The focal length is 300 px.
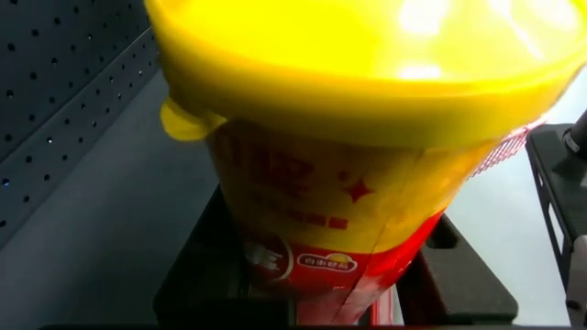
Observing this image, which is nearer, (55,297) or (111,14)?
(55,297)

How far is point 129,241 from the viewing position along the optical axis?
0.795 ft

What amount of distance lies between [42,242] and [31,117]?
0.108 metres

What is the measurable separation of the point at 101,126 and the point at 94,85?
0.143ft

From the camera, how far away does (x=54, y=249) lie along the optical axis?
0.240 metres

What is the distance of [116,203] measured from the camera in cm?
26.7

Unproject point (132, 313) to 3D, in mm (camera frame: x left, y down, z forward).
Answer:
(112, 100, 207)

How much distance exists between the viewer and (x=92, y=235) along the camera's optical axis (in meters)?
0.247

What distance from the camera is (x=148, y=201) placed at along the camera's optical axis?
26.8 cm

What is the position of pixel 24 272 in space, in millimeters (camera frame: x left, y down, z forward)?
(207, 79, 229)

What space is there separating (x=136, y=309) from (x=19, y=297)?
89 millimetres

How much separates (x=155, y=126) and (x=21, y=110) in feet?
0.374

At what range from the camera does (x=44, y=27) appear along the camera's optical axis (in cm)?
25.4

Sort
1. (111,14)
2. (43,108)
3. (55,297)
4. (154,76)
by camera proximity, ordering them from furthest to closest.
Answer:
(154,76), (111,14), (43,108), (55,297)

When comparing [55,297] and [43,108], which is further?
[43,108]

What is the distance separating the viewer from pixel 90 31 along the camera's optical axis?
0.300 meters

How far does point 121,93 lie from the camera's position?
354mm

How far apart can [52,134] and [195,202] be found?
14.9 centimetres

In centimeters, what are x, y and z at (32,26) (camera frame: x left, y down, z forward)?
(21.5, -11.9, 24.5)

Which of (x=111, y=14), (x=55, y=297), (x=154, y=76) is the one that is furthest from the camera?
(x=154, y=76)

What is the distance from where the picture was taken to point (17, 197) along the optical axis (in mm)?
250

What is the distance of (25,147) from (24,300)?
0.402ft
